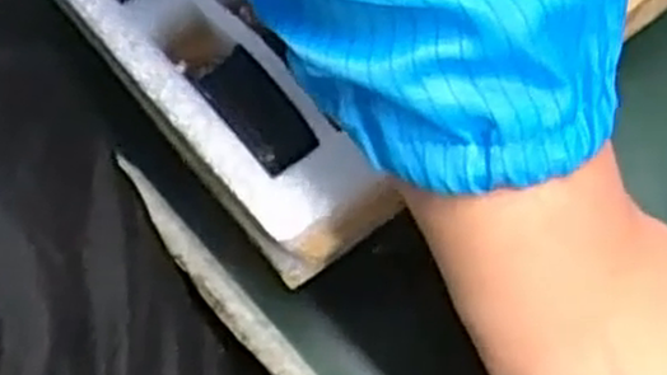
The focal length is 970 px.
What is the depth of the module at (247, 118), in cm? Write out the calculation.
Edges: (217, 62), (301, 161)
Actual size ≈ 4.1 cm
Apparent size = √((301 - 217)² + (161 - 62)²) = 130 px
Distance = focal length · actual size / apparent size = 970 · 4.1 / 130 = 30.6 cm
